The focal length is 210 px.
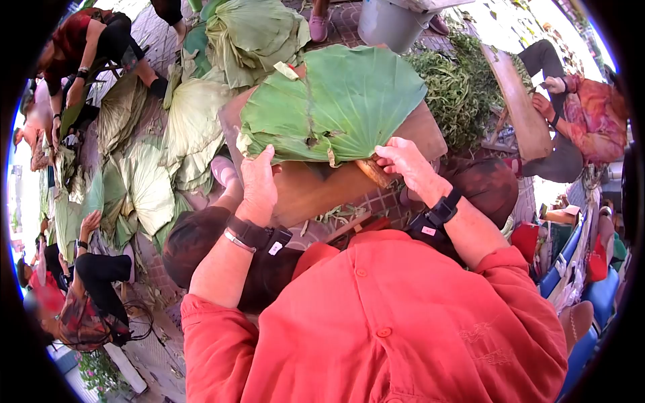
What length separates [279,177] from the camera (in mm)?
432

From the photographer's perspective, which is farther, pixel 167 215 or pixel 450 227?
pixel 167 215

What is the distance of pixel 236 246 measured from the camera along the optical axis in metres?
0.282

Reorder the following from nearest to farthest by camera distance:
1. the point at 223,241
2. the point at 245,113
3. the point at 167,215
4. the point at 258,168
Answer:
the point at 223,241 < the point at 258,168 < the point at 245,113 < the point at 167,215

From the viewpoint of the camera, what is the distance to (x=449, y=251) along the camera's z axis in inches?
13.00

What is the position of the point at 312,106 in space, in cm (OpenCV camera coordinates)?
(-2.4, -18.6, 41.4)

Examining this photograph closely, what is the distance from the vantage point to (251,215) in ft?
0.973

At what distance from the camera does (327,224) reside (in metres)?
0.715

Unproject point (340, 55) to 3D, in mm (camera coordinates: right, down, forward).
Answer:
(41, -332, 414)

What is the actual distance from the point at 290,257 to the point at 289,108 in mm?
320

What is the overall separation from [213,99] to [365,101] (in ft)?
1.792

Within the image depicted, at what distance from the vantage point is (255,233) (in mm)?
300

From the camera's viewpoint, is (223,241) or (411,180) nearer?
(223,241)

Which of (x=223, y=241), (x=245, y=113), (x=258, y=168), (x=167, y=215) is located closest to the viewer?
(x=223, y=241)

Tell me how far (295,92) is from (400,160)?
0.269 meters

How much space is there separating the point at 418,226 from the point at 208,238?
0.371 metres

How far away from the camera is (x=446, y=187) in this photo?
0.292 metres

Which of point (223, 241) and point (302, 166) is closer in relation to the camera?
point (223, 241)

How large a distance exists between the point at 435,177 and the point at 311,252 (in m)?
0.270

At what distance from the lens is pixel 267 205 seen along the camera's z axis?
1.046 ft

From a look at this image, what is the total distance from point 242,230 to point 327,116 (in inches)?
10.85

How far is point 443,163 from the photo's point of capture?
705 mm

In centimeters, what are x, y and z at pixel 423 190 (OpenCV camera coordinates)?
(16.5, -0.6, 31.6)
